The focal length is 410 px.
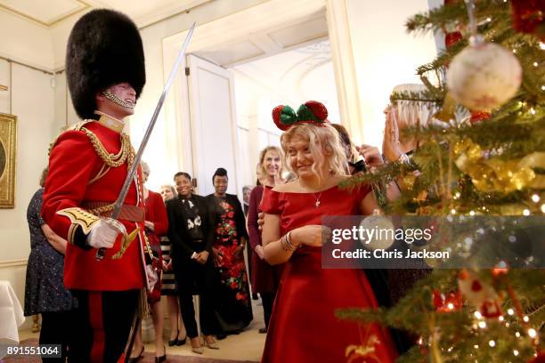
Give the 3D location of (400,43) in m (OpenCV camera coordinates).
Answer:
(1.00, -1.09, 3.21)

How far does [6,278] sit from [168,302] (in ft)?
7.26

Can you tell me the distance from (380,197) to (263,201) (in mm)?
428

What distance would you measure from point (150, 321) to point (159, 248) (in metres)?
0.95

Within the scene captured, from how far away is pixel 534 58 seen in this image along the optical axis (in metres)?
0.87

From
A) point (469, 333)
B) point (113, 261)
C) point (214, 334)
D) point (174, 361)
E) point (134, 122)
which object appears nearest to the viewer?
point (469, 333)

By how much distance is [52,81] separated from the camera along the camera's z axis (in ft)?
17.4

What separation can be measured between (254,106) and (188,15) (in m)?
4.21

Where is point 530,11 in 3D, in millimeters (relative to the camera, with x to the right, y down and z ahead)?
(406, -269, 644)

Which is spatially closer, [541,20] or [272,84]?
[541,20]

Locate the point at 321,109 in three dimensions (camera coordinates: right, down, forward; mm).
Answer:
(187, -272, 1550)

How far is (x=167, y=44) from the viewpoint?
4348mm

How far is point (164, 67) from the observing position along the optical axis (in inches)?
171

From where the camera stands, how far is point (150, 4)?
173 inches

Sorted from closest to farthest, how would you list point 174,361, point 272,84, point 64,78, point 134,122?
point 174,361, point 134,122, point 64,78, point 272,84

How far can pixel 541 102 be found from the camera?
77 centimetres

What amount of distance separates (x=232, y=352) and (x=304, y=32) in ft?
9.93

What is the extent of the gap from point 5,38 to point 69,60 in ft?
12.8

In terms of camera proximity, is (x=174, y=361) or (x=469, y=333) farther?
(x=174, y=361)

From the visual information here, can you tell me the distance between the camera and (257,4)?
3914mm

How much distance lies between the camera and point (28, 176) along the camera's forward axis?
500 cm

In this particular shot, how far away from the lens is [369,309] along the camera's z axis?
0.67m

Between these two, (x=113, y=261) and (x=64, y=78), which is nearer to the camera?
(x=113, y=261)
